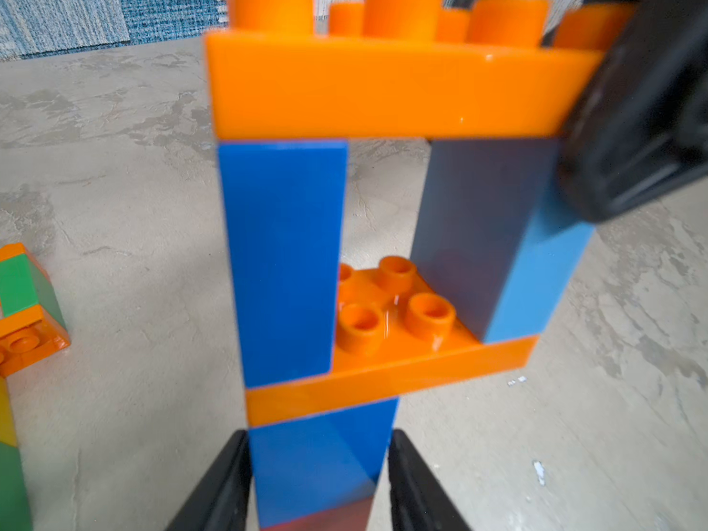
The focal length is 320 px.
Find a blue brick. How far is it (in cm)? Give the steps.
Pixel: (284, 179)
Opposite edges: (231, 265), (338, 263)
Size in the image = √((338 - 231)² + (265 - 263)²) = 107 px
Actual size ≈ 1.6 cm
Distance = focal length × actual size / size in the image = 320 × 1.6 / 107 = 4.8 cm
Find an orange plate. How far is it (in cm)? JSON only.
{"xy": [290, 86], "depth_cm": 4.0}
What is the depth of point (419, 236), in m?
0.081
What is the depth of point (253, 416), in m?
0.062
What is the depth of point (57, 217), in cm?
24.4
